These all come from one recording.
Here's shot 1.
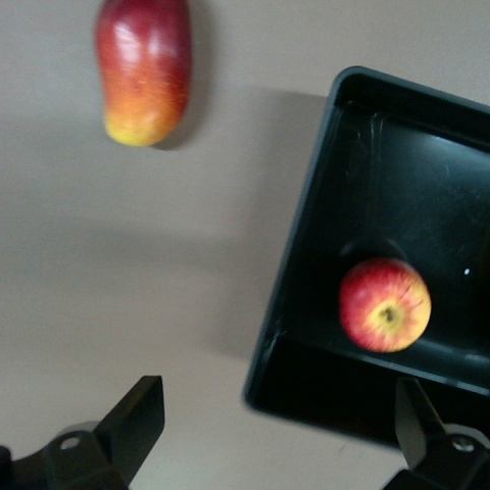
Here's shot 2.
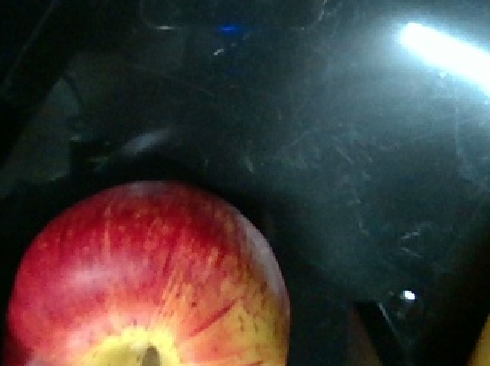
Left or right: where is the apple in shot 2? left
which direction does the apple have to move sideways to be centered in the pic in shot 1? left
